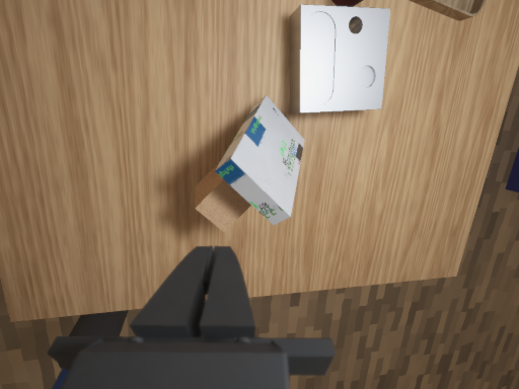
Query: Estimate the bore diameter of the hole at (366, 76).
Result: 3.5cm.
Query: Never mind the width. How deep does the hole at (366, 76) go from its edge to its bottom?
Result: 0.6cm.
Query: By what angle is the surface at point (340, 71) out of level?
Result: 2 deg.
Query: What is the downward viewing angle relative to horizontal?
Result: 69 deg.
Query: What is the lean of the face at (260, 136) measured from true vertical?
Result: 35 deg.
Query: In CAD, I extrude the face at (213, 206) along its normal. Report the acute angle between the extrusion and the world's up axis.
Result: 0 deg.
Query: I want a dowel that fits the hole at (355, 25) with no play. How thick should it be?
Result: 2.4cm.
